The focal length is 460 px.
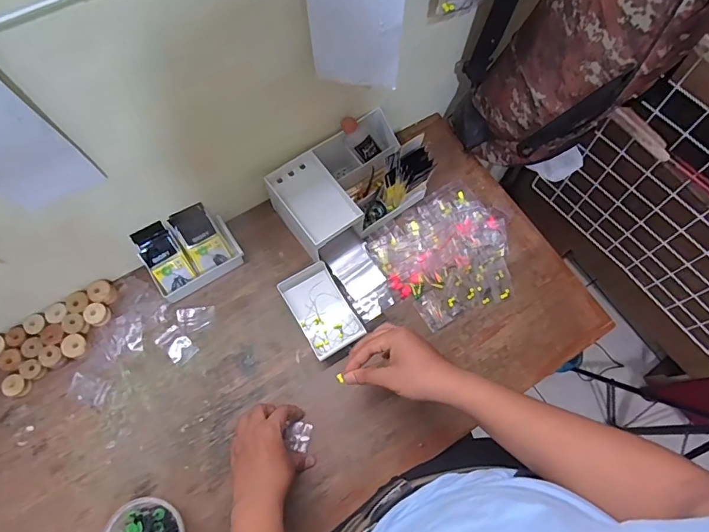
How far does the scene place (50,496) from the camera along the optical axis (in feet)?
2.106

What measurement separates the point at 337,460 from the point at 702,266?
2.562ft

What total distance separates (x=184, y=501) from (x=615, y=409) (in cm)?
123.4

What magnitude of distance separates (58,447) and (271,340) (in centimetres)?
33.1

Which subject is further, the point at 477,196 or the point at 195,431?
the point at 477,196

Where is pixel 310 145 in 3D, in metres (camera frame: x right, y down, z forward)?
(-0.072, -0.195, 0.751)

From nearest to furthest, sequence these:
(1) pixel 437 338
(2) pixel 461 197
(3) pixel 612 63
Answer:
(3) pixel 612 63 < (1) pixel 437 338 < (2) pixel 461 197

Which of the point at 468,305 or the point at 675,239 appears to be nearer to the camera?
the point at 468,305

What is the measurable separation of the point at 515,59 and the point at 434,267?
1.079 ft

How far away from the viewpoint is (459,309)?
75.3 centimetres

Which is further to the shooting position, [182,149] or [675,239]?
[675,239]

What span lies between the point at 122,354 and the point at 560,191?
96.6 centimetres

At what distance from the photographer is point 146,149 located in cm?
59.8

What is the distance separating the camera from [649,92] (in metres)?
0.764

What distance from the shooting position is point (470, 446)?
680 millimetres

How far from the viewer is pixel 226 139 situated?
66.6cm

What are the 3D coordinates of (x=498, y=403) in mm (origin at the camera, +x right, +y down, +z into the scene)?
(155, 148, 498)

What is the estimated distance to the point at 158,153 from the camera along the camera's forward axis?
615 mm

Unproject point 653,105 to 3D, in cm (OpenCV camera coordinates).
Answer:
(49.8, -26.7, 76.8)

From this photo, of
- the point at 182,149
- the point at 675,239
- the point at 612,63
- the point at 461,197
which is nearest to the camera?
the point at 612,63

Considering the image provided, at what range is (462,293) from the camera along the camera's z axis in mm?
757

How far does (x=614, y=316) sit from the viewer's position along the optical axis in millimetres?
1521

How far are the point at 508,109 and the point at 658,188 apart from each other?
1.235 ft
